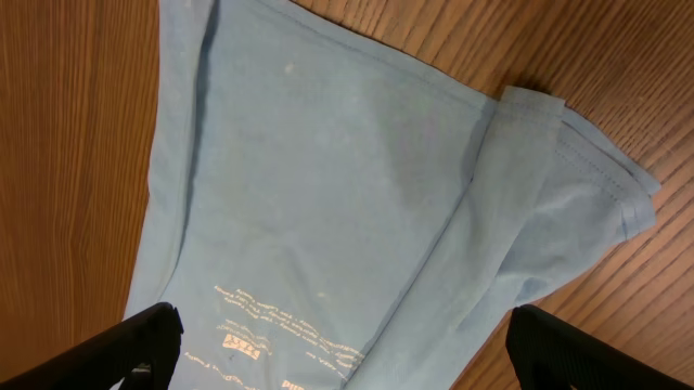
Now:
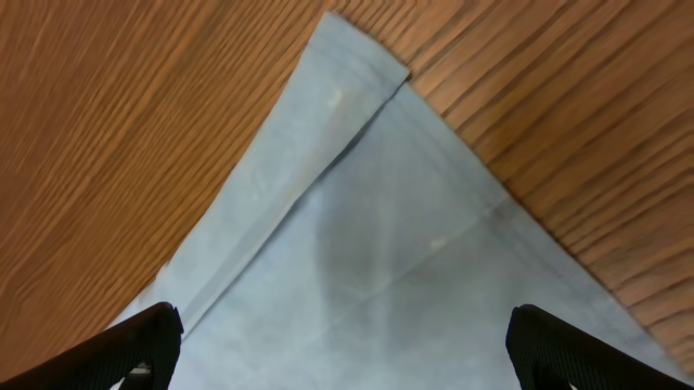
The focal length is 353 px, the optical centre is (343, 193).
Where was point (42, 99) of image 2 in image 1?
[28, 98]
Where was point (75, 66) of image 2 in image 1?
[36, 64]
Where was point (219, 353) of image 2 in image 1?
[212, 222]
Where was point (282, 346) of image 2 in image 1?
[243, 195]
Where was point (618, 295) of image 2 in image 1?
[407, 52]
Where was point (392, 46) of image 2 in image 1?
out of view
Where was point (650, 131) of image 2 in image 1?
out of view
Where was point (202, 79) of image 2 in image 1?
[114, 32]
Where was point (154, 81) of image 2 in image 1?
[87, 49]
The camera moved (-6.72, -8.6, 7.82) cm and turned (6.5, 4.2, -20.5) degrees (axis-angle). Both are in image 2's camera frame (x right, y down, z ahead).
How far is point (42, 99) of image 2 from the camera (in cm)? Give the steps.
Match in image 1: (28, 98)
Lens distortion: small
Without the rotation = (28, 98) rotated by (-6.5, -4.2, 20.5) degrees = (43, 24)
Shift in y = 24 - 99 = -75 px
Pixels from centre = 24 - 193 = -169 px
Depth = (focal length * move down - pixels from centre * move ahead) / shift = (353 * (-8.6) - (-169) * 7.82) / (-75) = (-3035.8 - (-1321.58)) / (-75) = -1714.22 / (-75) = 22.9 cm
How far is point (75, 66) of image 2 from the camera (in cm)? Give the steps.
Match in image 1: (36, 64)
Lens distortion: small
Without the rotation = (36, 64) rotated by (-6.5, -4.2, 20.5) degrees = (66, -3)
Shift in y = -3 - 66 = -69 px
Pixels from centre = -3 - 193 = -196 px
Depth = (focal length * move down - pixels from centre * move ahead) / shift = (353 * (-8.6) - (-196) * 7.82) / (-69) = (-3035.8 - (-1532.72)) / (-69) = -1503.08 / (-69) = 21.8 cm
